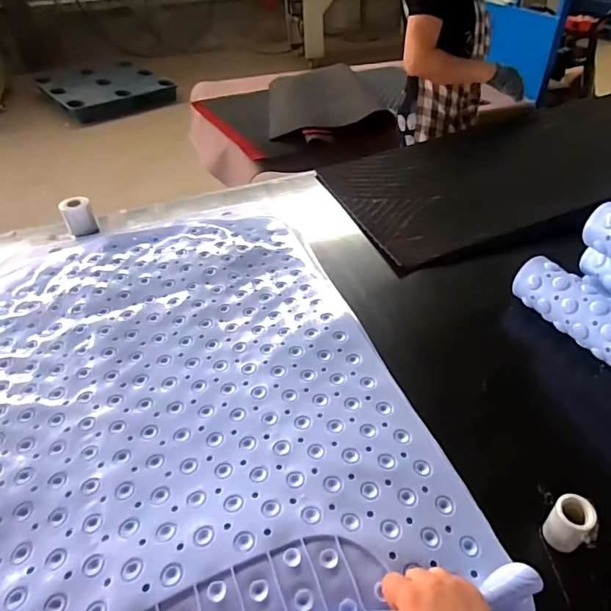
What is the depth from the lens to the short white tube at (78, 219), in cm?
110.6
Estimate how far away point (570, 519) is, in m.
0.540
